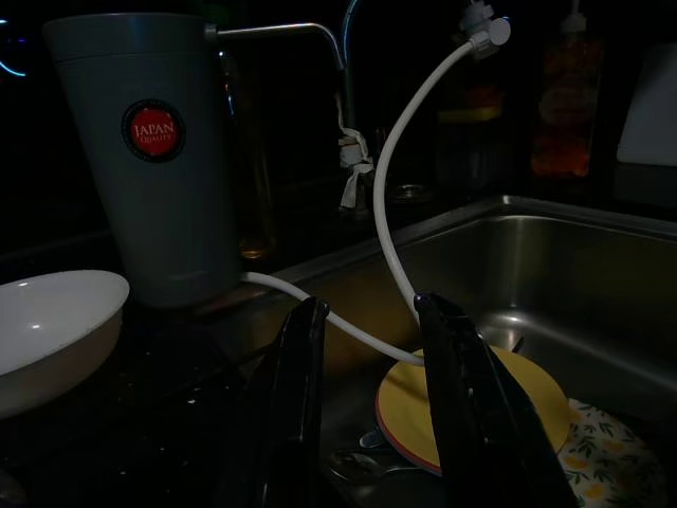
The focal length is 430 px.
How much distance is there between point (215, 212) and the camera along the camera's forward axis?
15.06 inches

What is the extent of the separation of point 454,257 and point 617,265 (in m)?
0.20

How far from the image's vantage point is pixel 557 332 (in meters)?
0.62

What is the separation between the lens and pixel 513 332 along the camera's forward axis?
65.0cm

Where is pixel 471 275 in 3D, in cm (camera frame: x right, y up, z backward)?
(19.0, -4.0, -63.4)

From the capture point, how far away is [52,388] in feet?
0.86

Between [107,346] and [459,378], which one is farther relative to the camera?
[107,346]

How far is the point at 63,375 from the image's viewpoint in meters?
0.26

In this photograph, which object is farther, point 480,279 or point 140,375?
point 480,279

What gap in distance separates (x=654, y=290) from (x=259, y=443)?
60.4cm

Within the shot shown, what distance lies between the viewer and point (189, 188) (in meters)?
0.36

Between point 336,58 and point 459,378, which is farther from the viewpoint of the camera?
point 336,58

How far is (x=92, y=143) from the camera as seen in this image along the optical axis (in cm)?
33.3

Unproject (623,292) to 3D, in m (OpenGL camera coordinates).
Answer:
(0.362, -0.057, -0.550)

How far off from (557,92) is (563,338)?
0.36 meters

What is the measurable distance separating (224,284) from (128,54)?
0.20m

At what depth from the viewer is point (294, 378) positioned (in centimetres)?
7.8

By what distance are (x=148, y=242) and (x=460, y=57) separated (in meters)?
0.38

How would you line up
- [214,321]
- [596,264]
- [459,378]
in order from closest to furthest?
[459,378]
[214,321]
[596,264]

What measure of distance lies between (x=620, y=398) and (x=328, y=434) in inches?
14.18

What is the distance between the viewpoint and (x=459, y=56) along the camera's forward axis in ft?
1.55

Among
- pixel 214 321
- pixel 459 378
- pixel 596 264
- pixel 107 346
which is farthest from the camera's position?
pixel 596 264

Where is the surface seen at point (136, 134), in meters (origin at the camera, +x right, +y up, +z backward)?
(-0.156, 0.086, -0.325)
